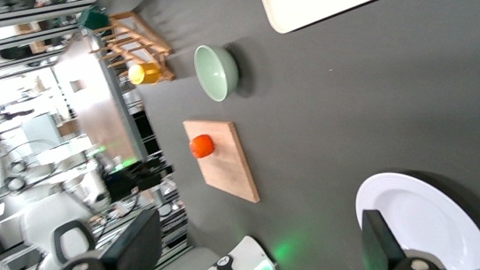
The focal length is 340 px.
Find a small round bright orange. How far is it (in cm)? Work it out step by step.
Location: (202, 147)
Edge pixels: (190, 150), (212, 142)
Span in pixels = √((212 − 190)² + (150 − 142)²) = 23 px
Real span ≈ 6.9 cm
Depth = focal length × real span ÷ span in pixels = 340 × 6.9 ÷ 23 = 102.0 cm
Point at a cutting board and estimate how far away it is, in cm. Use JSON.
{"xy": [226, 172], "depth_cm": 104.4}
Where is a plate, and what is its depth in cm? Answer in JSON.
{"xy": [429, 225], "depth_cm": 52.1}
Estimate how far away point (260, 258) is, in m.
1.043
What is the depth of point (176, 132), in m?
1.320
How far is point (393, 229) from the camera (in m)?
0.576
